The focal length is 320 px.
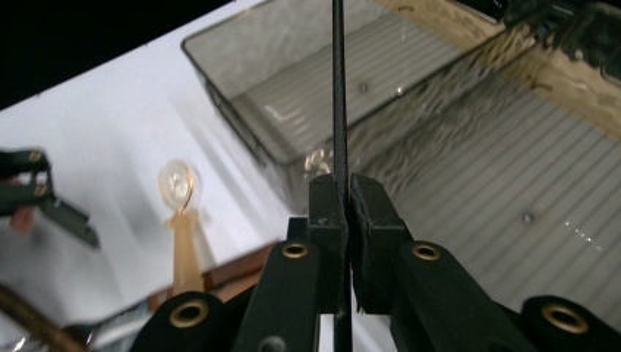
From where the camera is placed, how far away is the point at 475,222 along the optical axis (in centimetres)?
23.1

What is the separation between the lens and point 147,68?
0.36 metres

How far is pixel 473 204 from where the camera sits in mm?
238

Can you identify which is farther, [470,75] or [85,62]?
[85,62]

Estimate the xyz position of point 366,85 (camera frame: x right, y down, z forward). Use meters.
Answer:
(0.056, -0.088, 0.308)

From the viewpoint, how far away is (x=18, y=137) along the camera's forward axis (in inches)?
12.61

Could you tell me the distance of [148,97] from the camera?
0.33m

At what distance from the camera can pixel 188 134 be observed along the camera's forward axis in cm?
30.1

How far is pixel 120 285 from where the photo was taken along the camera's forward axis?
233 millimetres

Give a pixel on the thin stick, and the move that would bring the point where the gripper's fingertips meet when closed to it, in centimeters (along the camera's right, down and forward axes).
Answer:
[339,88], offset (0.2, -4.2, 1.1)

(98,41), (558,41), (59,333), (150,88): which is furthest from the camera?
(98,41)

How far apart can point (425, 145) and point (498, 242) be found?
85 millimetres

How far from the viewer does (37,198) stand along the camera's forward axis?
188 mm

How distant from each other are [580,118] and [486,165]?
0.325ft

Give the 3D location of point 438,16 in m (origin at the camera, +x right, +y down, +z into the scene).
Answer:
(0.139, -0.172, 0.340)

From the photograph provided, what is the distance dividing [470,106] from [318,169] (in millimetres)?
132

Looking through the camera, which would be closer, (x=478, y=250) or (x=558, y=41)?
(x=478, y=250)

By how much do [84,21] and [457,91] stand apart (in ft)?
1.56
